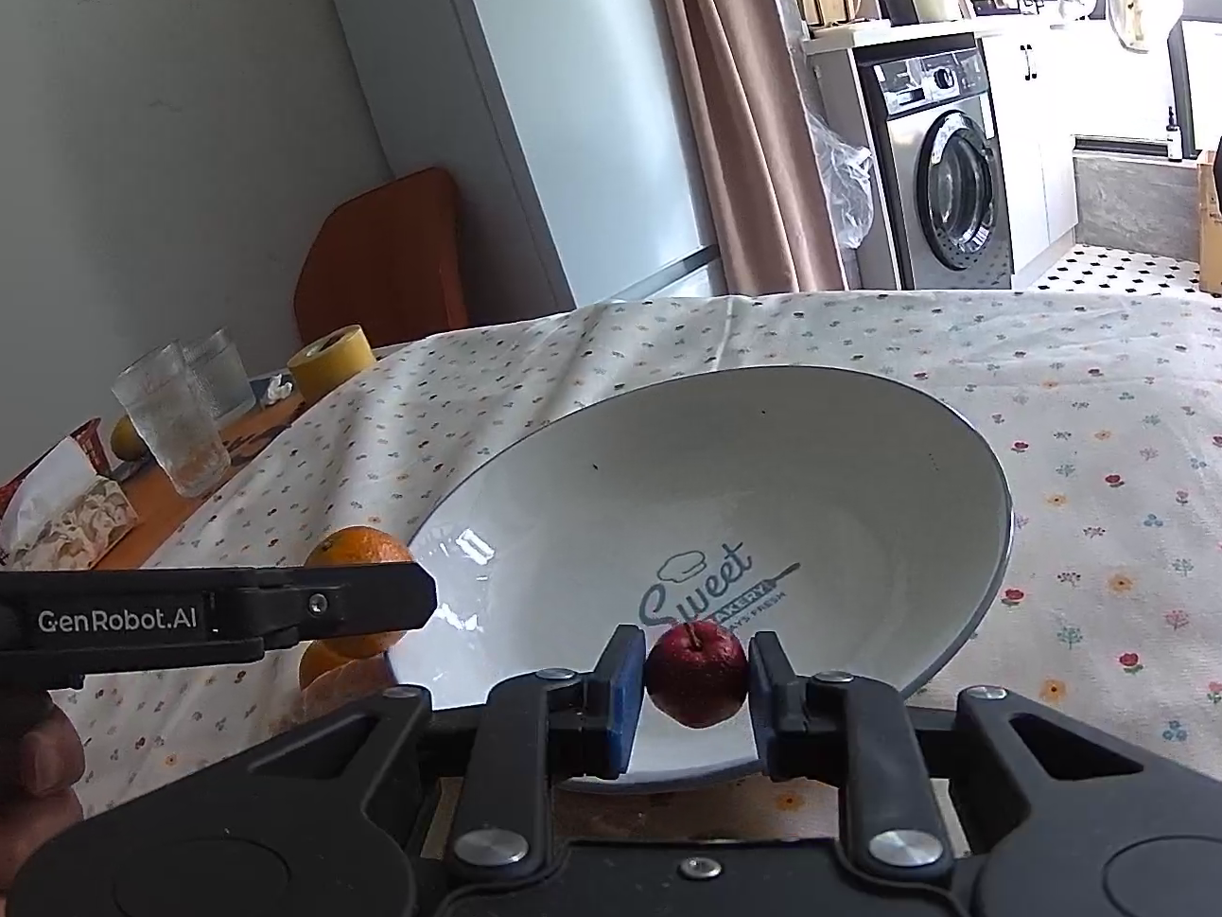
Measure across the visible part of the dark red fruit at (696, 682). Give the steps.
True size ≈ 2.0 cm
Edge pixels: (696, 619), (696, 729)
Size in the image = 729 − 619 = 110 px
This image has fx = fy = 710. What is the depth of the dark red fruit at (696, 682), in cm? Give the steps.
Distance = focal length × true size ÷ size in the image = 710 × 2.0 ÷ 110 = 12.9 cm
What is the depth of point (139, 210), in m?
0.939
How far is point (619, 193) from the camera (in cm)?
107.3
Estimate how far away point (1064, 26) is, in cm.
189.8
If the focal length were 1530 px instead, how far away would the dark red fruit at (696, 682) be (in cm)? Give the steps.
Distance = focal length × true size ÷ size in the image = 1530 × 2.0 ÷ 110 = 27.8 cm
